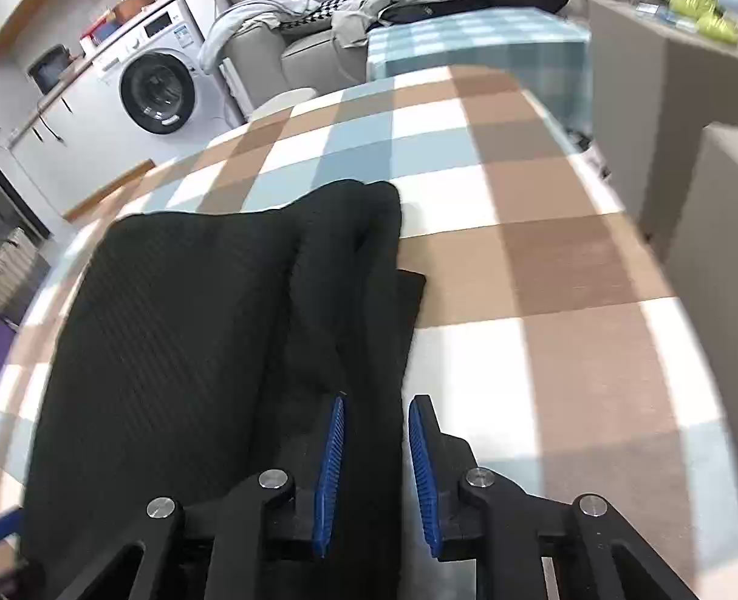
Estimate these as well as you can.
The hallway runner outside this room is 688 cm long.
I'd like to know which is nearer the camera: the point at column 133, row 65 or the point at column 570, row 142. The point at column 570, row 142.
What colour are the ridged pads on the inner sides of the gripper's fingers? The ridged pads are blue.
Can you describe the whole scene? A gripper with two fingers is over a table covered in a brown, blue and white checked cloth, with a folded black piece of fabric lying on it. Behind the table are a white washing machine under a counter, a grey seat piled with clothes, and another surface covered with a blue and white checked cloth.
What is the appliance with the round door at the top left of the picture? It is a front-loading washing machine.
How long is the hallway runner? The hallway runner is 688 cm long.
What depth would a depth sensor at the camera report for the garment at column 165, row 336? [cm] 17.9 cm.
